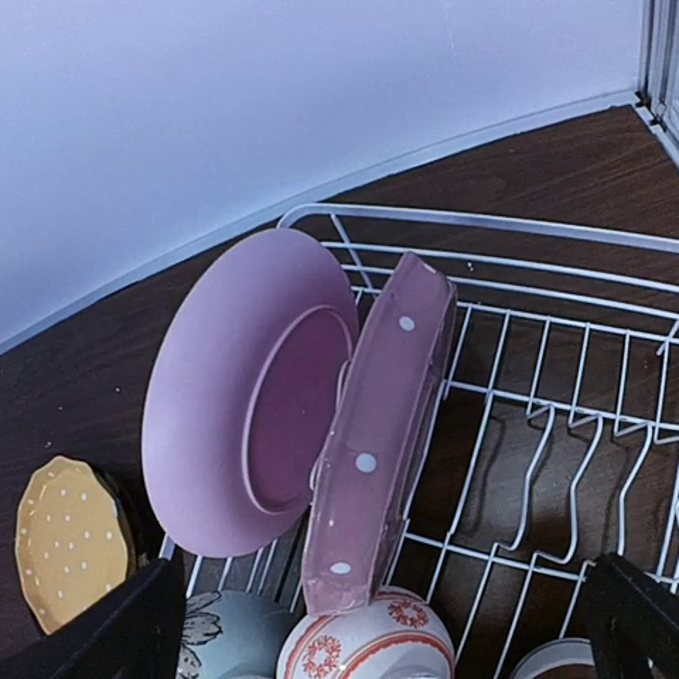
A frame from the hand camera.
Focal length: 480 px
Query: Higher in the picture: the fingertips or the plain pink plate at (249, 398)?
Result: the plain pink plate at (249, 398)
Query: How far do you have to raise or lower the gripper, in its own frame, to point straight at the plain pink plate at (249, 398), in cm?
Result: 2.2cm down
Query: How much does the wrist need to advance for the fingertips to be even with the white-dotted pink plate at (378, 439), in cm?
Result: 7.0cm
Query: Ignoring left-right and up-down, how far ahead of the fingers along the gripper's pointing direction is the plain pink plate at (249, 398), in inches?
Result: 4.6in
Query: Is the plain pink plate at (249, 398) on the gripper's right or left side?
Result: left
